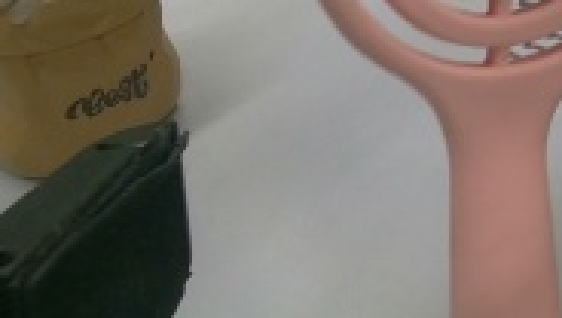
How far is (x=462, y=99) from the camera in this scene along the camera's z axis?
4.46 inches

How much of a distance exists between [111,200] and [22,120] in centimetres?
19.8

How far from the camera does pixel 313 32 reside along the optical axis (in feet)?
1.132

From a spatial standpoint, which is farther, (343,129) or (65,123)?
(343,129)

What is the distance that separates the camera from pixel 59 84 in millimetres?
250

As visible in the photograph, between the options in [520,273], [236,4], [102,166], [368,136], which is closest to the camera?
[102,166]

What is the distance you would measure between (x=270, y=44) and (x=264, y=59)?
0.012 metres

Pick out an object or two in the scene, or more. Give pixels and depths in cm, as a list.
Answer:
- handle (505, 252): 11.6 cm

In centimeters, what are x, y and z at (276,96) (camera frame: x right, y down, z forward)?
(-0.1, -2.9, 31.1)

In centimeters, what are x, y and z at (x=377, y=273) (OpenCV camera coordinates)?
(3.6, 4.2, 24.3)

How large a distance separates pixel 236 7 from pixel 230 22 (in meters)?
0.013

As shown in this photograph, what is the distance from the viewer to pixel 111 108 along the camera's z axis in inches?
10.53

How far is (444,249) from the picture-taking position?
0.247 metres

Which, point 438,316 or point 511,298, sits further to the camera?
point 438,316

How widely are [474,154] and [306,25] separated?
9.57 inches

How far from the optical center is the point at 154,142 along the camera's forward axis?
83 millimetres

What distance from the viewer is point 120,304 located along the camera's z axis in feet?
0.248

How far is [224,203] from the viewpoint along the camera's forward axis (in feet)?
0.883
